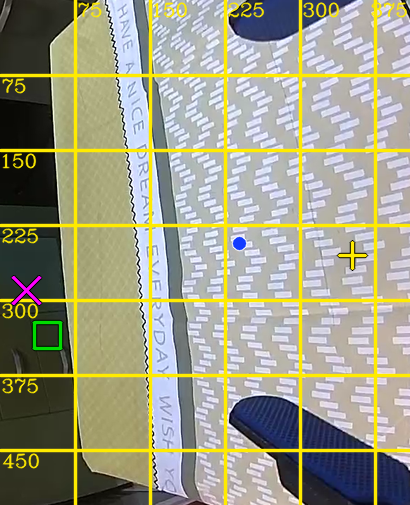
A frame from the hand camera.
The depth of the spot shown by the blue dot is 0.4 m.
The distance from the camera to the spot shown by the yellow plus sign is 0.3 m.
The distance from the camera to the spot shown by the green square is 1.8 m.
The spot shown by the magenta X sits 1.9 m from the camera.
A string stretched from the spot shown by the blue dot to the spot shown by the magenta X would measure 1.7 m.
